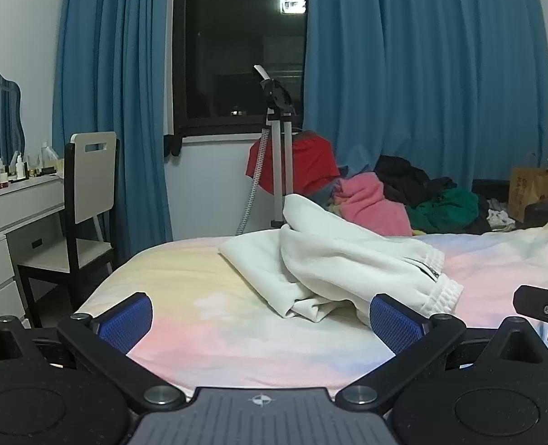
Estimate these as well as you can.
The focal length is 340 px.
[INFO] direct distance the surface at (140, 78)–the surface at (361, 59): 120 cm.
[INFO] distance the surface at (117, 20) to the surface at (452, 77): 195 cm.
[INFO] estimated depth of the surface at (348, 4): 150 cm.
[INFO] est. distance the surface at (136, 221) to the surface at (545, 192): 229 cm.
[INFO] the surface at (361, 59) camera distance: 160 cm.
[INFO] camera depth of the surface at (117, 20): 155 cm.
